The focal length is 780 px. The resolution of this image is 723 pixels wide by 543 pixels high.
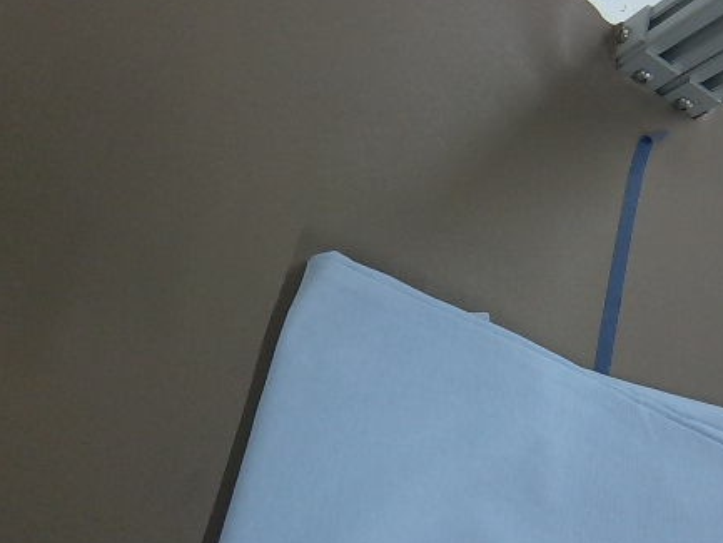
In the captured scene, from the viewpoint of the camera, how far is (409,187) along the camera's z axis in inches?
14.18

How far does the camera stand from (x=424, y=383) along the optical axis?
1.106ft

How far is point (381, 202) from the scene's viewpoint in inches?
13.83

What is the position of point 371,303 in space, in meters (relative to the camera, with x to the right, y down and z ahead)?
(0.004, 0.014, 0.336)

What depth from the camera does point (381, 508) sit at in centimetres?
31.5

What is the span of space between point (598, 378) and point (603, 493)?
55mm

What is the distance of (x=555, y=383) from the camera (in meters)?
0.368

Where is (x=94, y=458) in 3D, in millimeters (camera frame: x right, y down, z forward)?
(-93, 65, 274)

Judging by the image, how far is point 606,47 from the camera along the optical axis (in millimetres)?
440

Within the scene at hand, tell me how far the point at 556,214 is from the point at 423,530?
173 millimetres

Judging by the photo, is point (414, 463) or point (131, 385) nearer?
point (131, 385)

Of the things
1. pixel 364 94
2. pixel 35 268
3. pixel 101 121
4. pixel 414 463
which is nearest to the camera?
pixel 35 268

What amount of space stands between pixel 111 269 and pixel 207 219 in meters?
0.043

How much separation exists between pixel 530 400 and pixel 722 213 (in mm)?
191

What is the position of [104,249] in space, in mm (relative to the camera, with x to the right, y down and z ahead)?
(-95, -8, 293)

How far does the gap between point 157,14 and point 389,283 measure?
148 millimetres

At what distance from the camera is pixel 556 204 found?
1.303ft

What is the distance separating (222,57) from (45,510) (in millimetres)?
191

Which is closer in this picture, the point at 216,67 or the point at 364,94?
the point at 216,67

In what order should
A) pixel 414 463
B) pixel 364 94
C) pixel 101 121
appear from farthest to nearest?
pixel 364 94, pixel 414 463, pixel 101 121

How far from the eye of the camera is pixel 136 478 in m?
0.279

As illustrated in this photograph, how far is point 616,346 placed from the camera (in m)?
0.392
